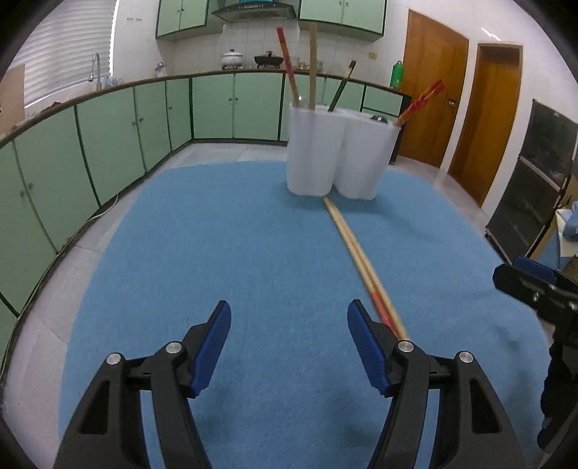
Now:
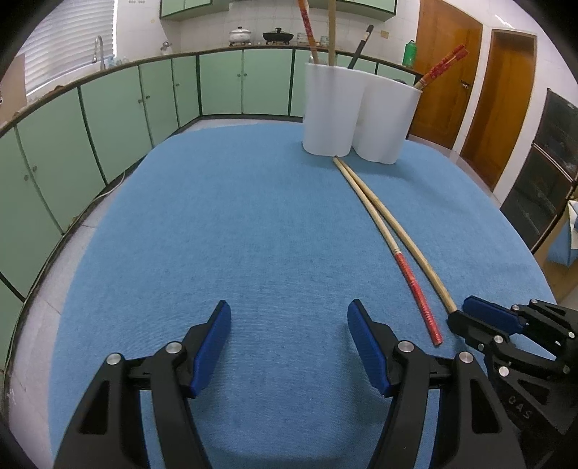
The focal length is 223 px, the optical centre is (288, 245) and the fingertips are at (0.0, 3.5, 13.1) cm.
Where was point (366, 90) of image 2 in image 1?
[345, 132]
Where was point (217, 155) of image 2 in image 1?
[206, 197]
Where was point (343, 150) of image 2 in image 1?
[323, 189]
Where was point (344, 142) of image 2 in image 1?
[324, 182]
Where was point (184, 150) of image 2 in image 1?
[175, 186]
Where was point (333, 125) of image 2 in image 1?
[314, 167]
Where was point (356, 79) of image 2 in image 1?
[335, 122]
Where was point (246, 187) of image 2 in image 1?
[232, 232]
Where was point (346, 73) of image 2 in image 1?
[326, 117]
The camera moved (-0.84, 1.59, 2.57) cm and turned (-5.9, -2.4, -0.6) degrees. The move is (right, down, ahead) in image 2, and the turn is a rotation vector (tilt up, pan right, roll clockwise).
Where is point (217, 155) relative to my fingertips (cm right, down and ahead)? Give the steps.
Match in image 1: (206, 197)
Lens distortion: too large to triangulate
Depth ≈ 25.9 cm
Right of the camera ≈ -9.2 cm
Down from the camera ≈ -11.5 cm
From the fingertips = (right, down, depth) - fingertips = (-9.2, -11.5, 25.9) - (0.0, 3.5, 13.1) = (-9.2, -15.0, 12.8) cm
Is that point where the fingertips would close? no
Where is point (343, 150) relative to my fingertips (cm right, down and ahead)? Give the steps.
Match in image 1: (323, 189)
Lens distortion: too large to triangulate
Depth ≈ 26.8 cm
Right of the camera ≈ 7.1 cm
Down from the camera ≈ -12.5 cm
From the fingertips = (right, down, depth) - fingertips = (7.1, -12.5, 26.8) - (0.0, 3.5, 13.1) = (7.1, -16.0, 13.7) cm
Is that point where the fingertips would close? no
